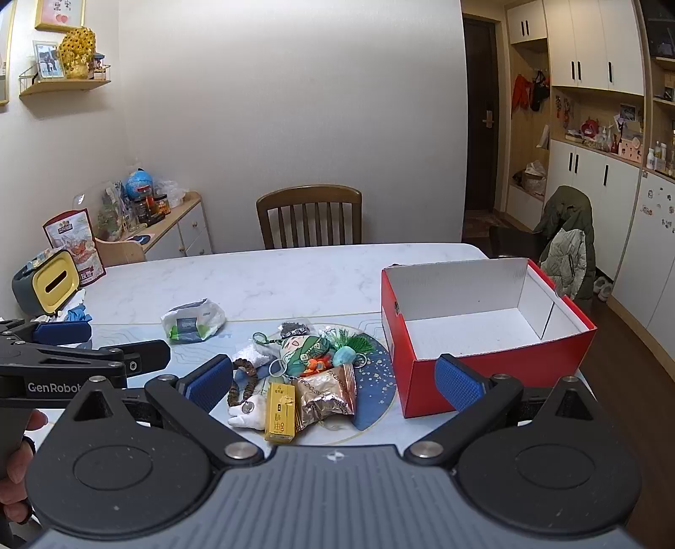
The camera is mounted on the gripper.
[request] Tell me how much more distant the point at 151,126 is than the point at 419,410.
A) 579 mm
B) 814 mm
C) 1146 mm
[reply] B
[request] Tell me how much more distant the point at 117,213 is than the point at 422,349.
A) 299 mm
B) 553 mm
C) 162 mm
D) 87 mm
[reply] B
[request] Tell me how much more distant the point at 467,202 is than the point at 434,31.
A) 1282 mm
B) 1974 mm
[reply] B
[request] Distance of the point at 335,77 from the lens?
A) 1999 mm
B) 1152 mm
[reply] B
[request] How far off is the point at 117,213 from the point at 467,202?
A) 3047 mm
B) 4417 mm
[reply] A
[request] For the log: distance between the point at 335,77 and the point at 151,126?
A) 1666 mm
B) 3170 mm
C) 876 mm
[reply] C
